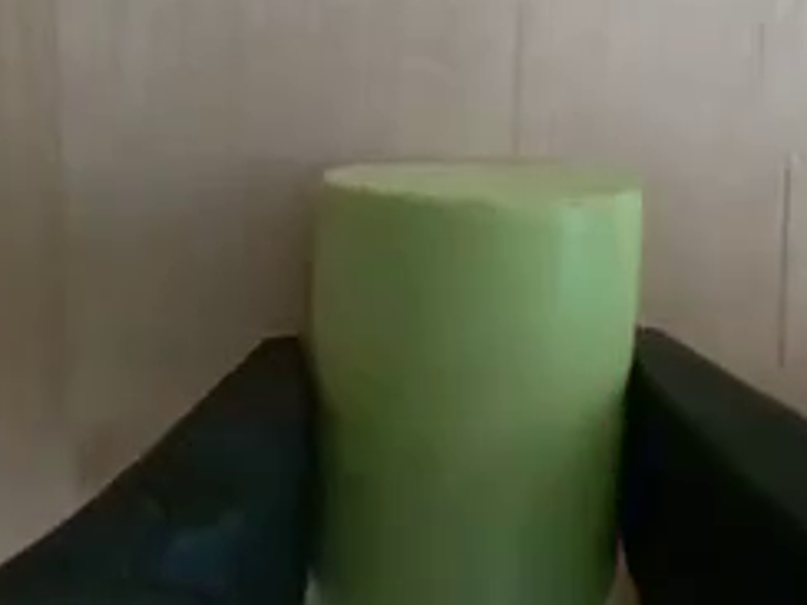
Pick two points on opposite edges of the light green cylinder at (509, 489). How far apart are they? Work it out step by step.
Physical size ≈ 2.5 cm
Opposite edges: (324, 488), (615, 491)
Size in the image = √((615 - 324)² + (491 - 488)²) = 291 px
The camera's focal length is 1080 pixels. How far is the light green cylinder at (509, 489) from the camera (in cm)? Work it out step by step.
Depth = focal length × physical size / size in the image = 1080 × 2.5 / 291 = 9.3 cm
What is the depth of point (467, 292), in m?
0.085
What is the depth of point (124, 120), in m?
0.108
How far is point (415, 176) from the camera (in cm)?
9.5
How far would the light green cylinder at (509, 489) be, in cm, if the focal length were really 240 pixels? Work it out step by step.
Depth = focal length × physical size / size in the image = 240 × 2.5 / 291 = 2.1 cm
